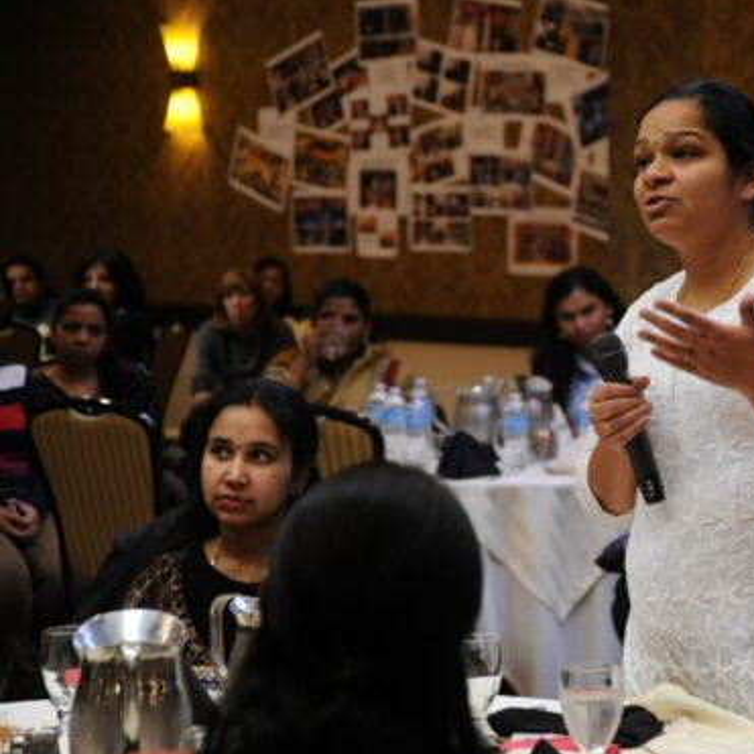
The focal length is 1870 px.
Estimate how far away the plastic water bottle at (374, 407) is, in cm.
620.3
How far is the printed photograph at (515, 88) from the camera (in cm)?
925.0
